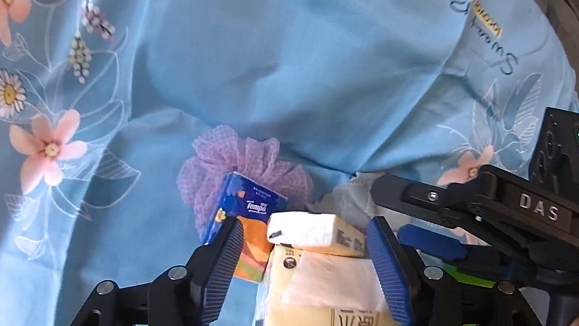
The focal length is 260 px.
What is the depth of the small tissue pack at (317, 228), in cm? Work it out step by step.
True span ≈ 2.8 cm
Endpoints: (314, 252), (320, 213)
Span in pixels = √((320 − 314)² + (252 − 213)²) = 39 px
Depth = focal length × true span / span in pixels = 260 × 2.8 / 39 = 18.7 cm
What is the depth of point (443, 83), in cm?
23.0
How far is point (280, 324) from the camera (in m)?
0.139
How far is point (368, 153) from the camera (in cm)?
27.6
